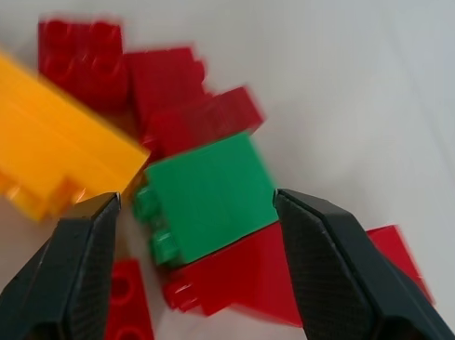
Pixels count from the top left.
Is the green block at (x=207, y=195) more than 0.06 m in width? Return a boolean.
false
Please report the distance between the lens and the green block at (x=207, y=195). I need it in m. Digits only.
0.115
